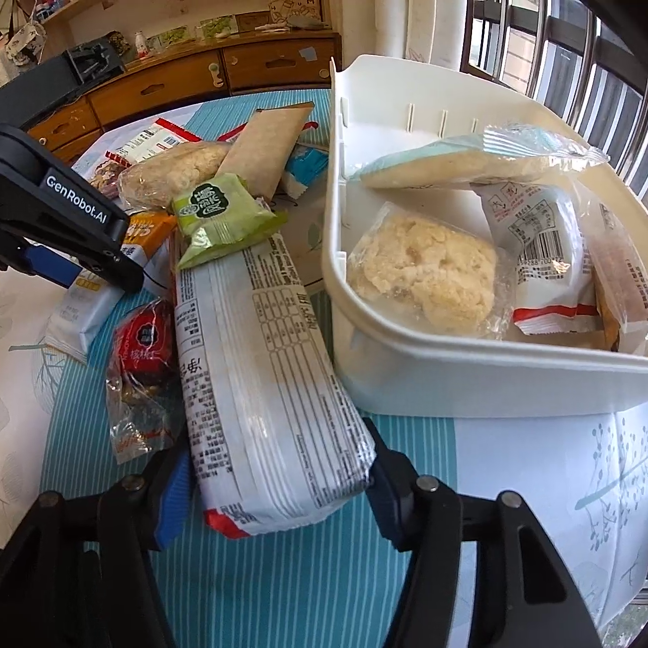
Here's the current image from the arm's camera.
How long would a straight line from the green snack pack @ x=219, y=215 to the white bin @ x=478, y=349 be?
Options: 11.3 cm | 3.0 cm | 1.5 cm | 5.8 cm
11.3 cm

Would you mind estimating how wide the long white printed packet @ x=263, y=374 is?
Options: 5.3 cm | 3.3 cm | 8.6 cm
5.3 cm

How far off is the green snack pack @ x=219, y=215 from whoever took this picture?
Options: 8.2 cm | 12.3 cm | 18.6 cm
12.3 cm

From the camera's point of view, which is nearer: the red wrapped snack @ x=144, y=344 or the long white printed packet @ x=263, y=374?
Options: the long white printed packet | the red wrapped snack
the long white printed packet

